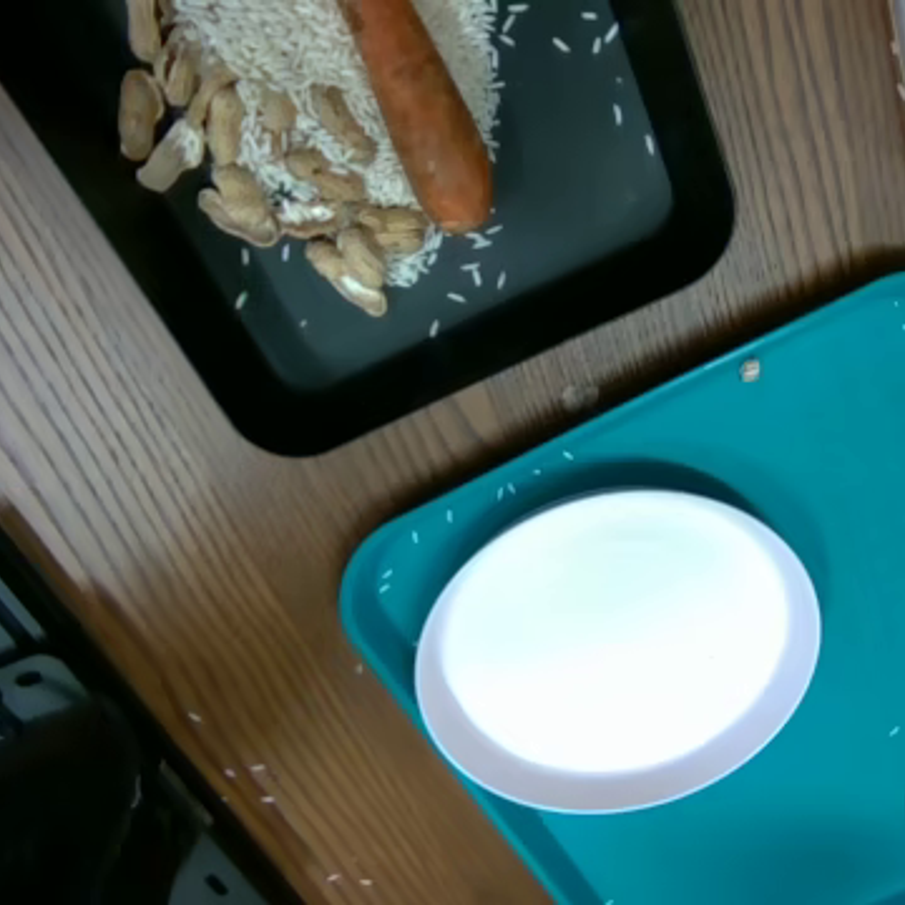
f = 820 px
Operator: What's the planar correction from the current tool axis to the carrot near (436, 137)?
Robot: Go 2.7 cm left and 5.0 cm up.
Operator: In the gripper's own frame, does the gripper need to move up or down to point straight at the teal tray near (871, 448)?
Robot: You'd move down.
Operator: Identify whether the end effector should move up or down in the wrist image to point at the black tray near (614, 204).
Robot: Direction: up.
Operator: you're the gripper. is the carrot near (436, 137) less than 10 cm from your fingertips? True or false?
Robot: False
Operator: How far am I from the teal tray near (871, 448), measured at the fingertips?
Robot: Looks like 30.5 cm.
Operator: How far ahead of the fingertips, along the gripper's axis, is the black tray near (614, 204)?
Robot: 23.8 cm forward.
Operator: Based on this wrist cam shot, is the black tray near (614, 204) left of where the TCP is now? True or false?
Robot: False
